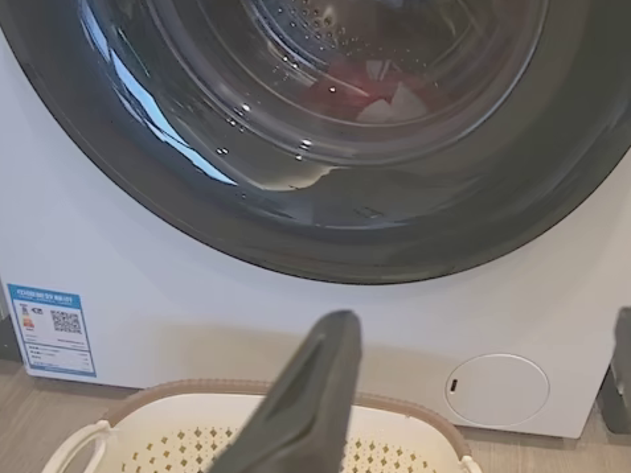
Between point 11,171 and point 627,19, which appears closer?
point 627,19

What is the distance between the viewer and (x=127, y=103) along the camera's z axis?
56.8 cm

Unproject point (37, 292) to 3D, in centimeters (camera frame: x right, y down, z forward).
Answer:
(-25.9, 5.5, 72.1)

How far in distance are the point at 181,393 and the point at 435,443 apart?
22.0cm

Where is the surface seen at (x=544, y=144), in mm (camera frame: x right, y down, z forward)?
(174, -73, 486)

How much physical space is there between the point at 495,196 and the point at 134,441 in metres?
0.36

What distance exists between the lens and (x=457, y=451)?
53.5 cm

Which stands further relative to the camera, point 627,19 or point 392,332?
point 392,332

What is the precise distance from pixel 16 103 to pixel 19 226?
0.409ft

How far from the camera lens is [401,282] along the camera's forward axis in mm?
575

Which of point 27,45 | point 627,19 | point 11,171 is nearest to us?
point 627,19

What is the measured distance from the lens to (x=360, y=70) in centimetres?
53.8

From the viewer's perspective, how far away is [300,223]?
1.897 feet

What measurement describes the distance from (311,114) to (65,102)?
0.18m

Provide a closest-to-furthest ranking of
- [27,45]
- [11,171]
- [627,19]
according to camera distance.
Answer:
[627,19] < [27,45] < [11,171]

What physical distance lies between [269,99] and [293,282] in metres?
0.17

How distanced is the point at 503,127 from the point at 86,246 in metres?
0.40

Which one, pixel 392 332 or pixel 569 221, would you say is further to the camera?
pixel 392 332

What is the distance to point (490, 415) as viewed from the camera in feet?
2.30

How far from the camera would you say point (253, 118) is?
1.918 ft

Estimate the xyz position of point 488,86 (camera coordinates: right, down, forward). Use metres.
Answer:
(0.132, -0.118, 0.497)

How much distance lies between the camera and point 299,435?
0.09m

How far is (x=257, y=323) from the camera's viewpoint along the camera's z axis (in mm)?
686
